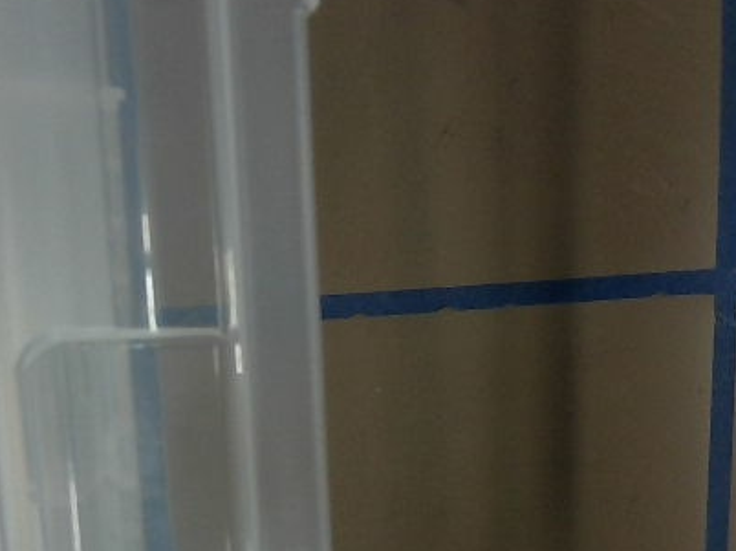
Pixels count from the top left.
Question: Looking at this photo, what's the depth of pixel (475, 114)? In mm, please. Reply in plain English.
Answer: Pixel (475, 114) sits about 338 millimetres away.

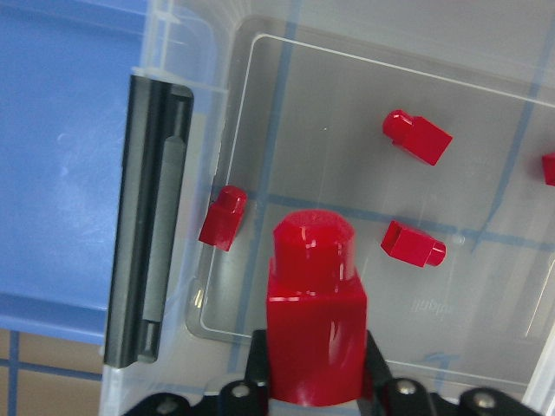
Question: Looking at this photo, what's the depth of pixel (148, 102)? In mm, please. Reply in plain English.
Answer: Pixel (148, 102) sits about 172 millimetres away.

